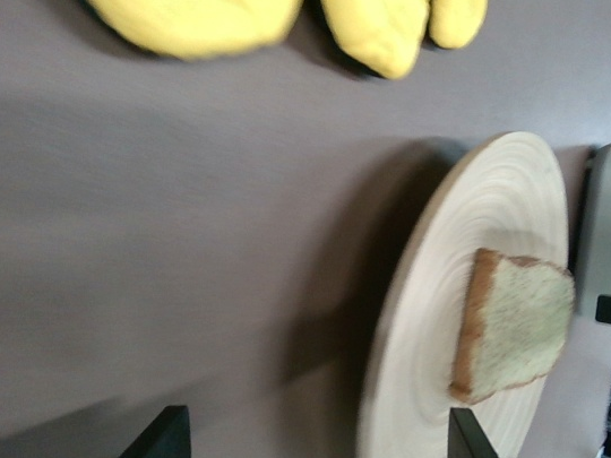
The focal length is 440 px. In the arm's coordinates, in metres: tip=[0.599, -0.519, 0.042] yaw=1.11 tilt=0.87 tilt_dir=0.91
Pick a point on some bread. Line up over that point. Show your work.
Bread: pixel (513, 325)
Spot straight below the gripper: (251, 397)
Offset right in the image ≈ 0.199 m
Offset up in the image ≈ -0.018 m, ignoring height (the point only appears above the landing spot because of the viewpoint)
Image right, in the arm's axes = (cos(yaw), sin(yaw)) = (cos(1.11), sin(1.11)) = (0.445, 0.896)
Image up, in the arm's axes = (-sin(yaw), cos(yaw)) = (-0.896, 0.445)
Move = offset right × image right + offset up × image up = 0.199 × (0.445, 0.896) + (-0.018) × (-0.896, 0.445) = (0.105, 0.170) m
New position = tip + move = (0.599, -0.519) + (0.105, 0.170) = (0.704, -0.349) m
Length of the move = √(0.105² + 0.170²) = 0.200 m
Lined up already (within 0.02 m)? 0.200 ≥ 0.02, so no
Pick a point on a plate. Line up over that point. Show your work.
Plate: pixel (479, 217)
Spot straight below the gripper: (251, 397)
Offset right in the image ≈ 0.161 m
Offset up in the image ≈ 0.062 m
Image right, in the arm's axes = (cos(yaw), sin(yaw)) = (cos(1.11), sin(1.11)) = (0.445, 0.896)
Image up, in the arm's axes = (-sin(yaw), cos(yaw)) = (-0.896, 0.445)
Move = offset right × image right + offset up × image up = 0.161 × (0.445, 0.896) + 0.062 × (-0.896, 0.445) = (0.016, 0.172) m
New position = tip + move = (0.599, -0.519) + (0.016, 0.172) = (0.615, -0.347) m
Length of the move = √(0.016² + 0.172²) = 0.173 m
Lined up already (within 0.02 m)? 0.173 ≥ 0.02, so no
